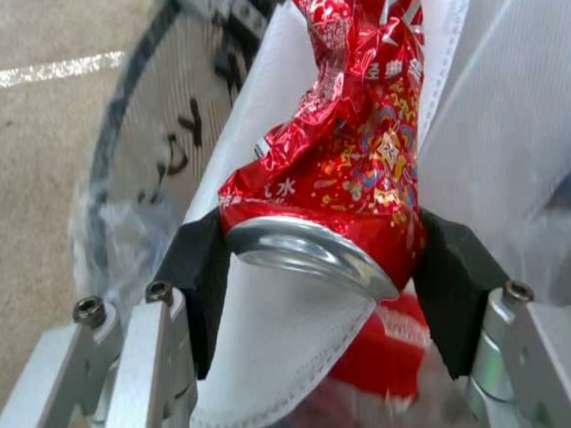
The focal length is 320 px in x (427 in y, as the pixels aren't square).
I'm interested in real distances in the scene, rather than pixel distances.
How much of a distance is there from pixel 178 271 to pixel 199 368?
2.2 cm

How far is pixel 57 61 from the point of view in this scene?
0.743 meters

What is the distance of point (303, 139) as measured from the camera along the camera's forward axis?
0.331 ft

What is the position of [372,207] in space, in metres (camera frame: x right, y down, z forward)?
(0.026, -0.001, 0.094)

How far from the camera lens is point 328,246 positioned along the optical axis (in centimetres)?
9.3

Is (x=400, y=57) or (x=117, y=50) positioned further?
(x=117, y=50)

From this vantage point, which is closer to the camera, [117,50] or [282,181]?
[282,181]

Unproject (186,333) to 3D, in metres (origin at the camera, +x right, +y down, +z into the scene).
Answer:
(-0.025, 0.023, 0.080)

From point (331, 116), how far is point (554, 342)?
0.068m

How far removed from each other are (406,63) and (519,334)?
6.7 cm

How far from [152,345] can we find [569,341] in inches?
3.27

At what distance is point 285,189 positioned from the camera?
101 millimetres

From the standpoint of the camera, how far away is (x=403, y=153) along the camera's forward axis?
101 millimetres

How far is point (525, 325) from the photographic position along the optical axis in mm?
67

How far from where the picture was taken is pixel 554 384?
5.8 centimetres

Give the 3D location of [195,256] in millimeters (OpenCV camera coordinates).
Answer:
(-25, 9, 91)

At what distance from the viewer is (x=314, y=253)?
95mm

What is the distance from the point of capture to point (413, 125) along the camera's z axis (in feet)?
0.346

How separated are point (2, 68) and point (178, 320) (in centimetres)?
93.3

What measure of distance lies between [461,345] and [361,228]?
3.5 centimetres

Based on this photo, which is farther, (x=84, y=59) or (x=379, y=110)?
(x=84, y=59)
